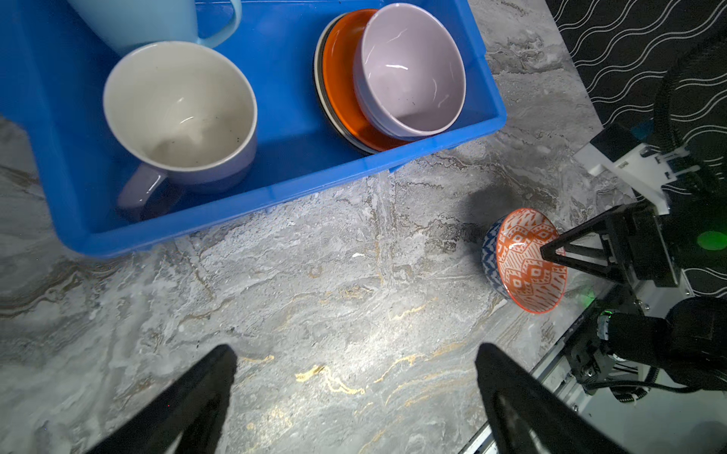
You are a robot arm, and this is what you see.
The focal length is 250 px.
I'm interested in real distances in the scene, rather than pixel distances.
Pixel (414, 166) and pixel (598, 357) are 0.38 m apart.
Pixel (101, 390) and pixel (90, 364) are 0.02 m apart.
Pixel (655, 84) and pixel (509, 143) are 0.34 m apart.
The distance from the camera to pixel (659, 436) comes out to 0.40 m.
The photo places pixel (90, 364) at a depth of 0.20 m.
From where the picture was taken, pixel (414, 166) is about 0.34 m away.
